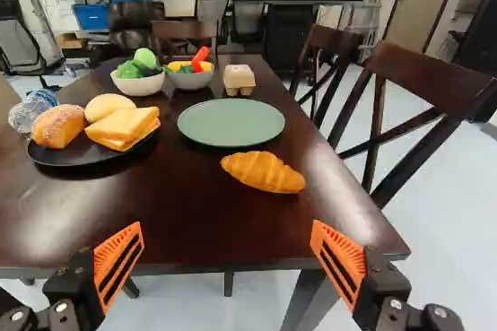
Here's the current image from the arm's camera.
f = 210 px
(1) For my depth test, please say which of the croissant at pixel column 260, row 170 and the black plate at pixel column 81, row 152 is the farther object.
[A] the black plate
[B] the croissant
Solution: [A]
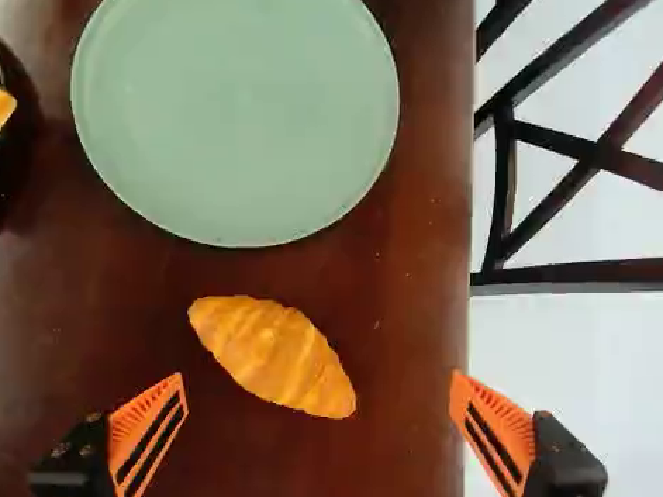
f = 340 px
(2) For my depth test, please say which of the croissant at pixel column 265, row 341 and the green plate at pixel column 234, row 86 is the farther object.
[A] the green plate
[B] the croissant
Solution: [A]
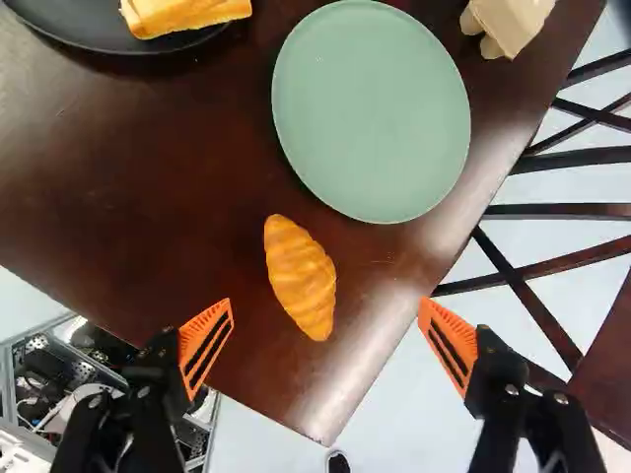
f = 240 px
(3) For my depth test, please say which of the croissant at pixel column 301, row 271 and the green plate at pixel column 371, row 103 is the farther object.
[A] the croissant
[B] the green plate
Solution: [B]
